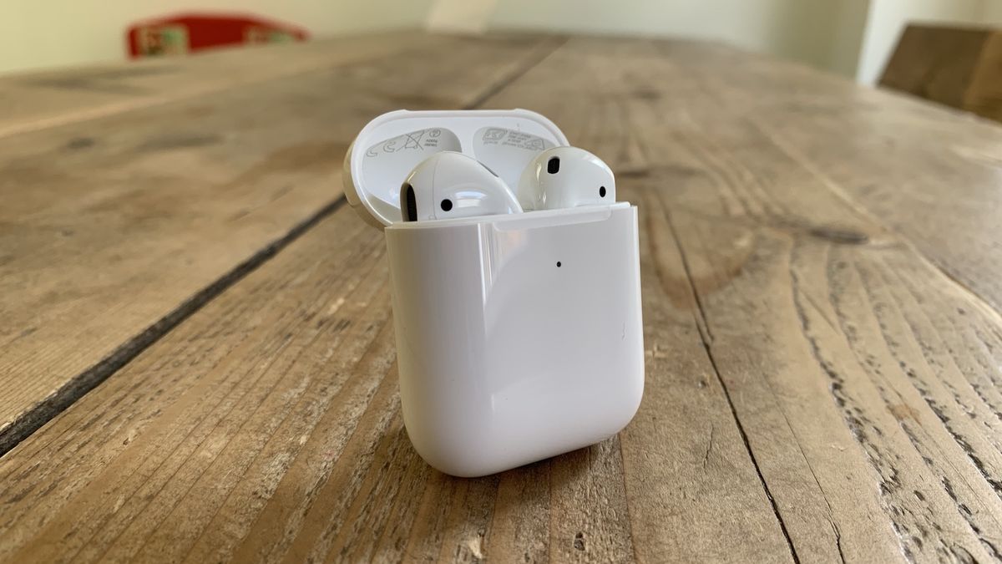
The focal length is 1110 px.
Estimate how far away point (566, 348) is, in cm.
19.8
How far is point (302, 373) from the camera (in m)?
0.24
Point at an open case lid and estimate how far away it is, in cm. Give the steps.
Pixel: (432, 138)
Edge pixels: (341, 175), (552, 124)
Size in pixels = sqrt((552 - 341)^2 + (175 - 124)^2) = 217 px
Actual size: about 4.2 cm
Distance = focal length * actual size / size in pixels = 1110 * 4.2 / 217 = 21.5 cm
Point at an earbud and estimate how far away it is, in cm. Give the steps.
Pixel: (454, 190)
Edge pixels: (400, 189), (511, 190)
Size in pixels = sqrt((511 - 400)^2 + (190 - 189)^2) = 111 px
Actual size: about 1.9 cm
Distance = focal length * actual size / size in pixels = 1110 * 1.9 / 111 = 19.0 cm
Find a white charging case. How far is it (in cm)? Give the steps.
Pixel: (502, 299)
Edge pixels: (427, 113), (559, 453)
Size in pixels = sqrt((559 - 427)^2 + (453 - 113)^2) = 365 px
Actual size: about 6.4 cm
Distance = focal length * actual size / size in pixels = 1110 * 6.4 / 365 = 19.5 cm
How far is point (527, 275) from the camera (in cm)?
19.2
